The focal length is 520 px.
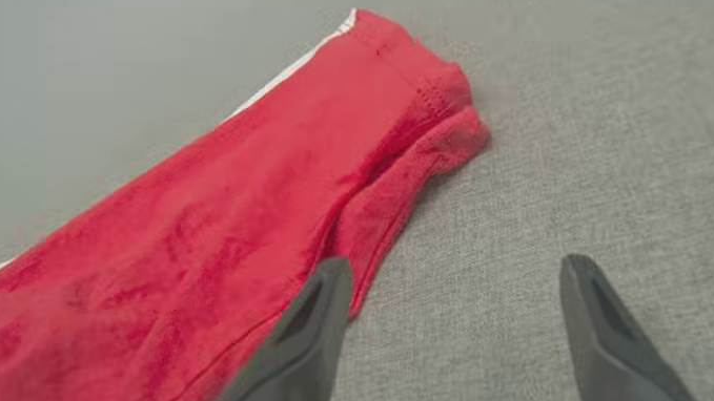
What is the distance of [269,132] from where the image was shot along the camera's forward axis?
25.3cm

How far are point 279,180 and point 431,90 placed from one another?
70 millimetres

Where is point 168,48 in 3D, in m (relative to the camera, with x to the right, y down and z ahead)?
(-0.238, -0.195, 0.704)

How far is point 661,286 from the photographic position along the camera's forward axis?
113 mm

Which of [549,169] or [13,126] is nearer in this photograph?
[549,169]

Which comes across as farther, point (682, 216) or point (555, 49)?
point (555, 49)

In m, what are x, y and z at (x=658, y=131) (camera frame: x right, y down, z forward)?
(0.088, -0.020, 0.139)

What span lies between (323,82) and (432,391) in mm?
166

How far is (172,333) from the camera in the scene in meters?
0.190

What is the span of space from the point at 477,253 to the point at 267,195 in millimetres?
91

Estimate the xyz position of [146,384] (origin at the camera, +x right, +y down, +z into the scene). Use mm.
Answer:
(-68, 60, 185)

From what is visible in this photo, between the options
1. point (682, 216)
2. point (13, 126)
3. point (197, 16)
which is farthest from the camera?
point (13, 126)

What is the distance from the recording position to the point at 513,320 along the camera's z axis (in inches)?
5.21

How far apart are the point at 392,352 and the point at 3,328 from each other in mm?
151

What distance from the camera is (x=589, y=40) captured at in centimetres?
18.5

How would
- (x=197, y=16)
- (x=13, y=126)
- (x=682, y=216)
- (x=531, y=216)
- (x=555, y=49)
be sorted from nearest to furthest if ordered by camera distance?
1. (x=682, y=216)
2. (x=531, y=216)
3. (x=555, y=49)
4. (x=197, y=16)
5. (x=13, y=126)

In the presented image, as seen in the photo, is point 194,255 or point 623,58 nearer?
point 623,58

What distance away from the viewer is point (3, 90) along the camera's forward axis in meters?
0.780

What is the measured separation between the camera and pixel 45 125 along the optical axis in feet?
2.711

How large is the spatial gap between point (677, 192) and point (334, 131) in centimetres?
13.6

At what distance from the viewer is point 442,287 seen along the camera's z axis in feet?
0.503

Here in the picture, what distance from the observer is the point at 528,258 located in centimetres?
14.1

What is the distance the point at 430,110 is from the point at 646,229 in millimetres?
88
